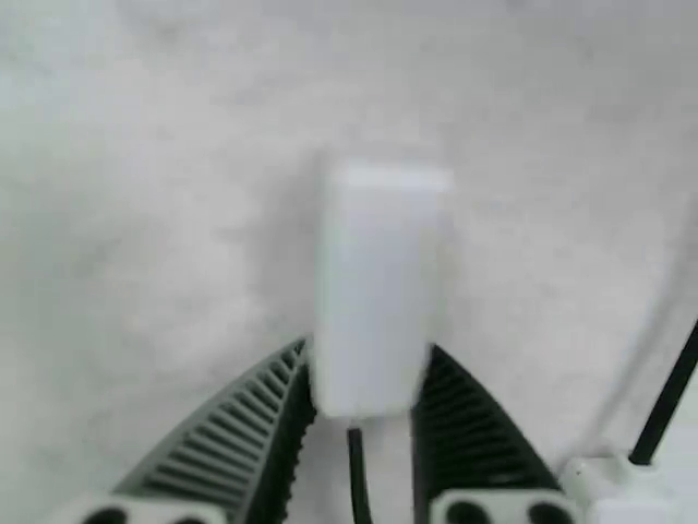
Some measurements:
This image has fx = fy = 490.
Input: Does the gap between the lens and point <69, 106> exceed 150 mm? Answer yes or no.
Output: No.
Input: Along the viewing direction, how far away is point <645, 227> in millimetres? Number only.
Output: 120
Input: In this picture, how far from the camera is point <540, 147> in millimetres? Number only.
Output: 110
Input: Tell me how far it is between point <645, 227> and point <25, 276>. Measure in millimetres. Number only.
Output: 149
